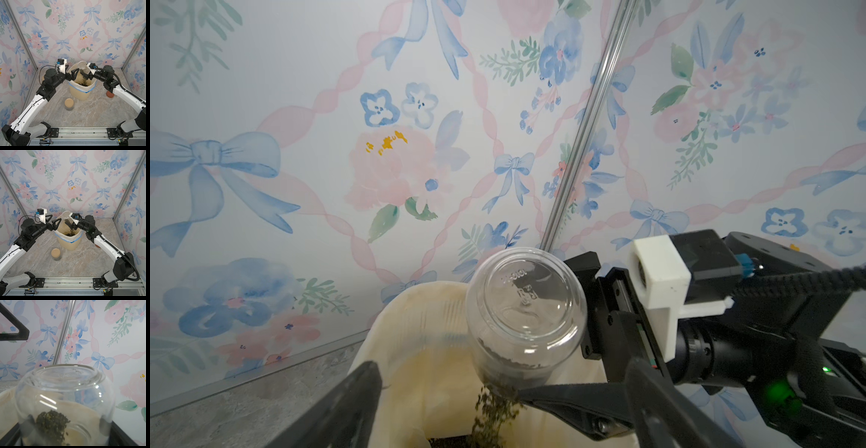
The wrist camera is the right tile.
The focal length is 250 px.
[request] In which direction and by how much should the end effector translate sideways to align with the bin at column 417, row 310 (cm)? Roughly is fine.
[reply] 11 cm to the left.
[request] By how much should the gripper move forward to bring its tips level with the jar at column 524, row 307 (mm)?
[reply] Looks like 57 mm.
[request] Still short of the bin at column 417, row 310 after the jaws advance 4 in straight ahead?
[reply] Yep.
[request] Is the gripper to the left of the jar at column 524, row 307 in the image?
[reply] Yep.
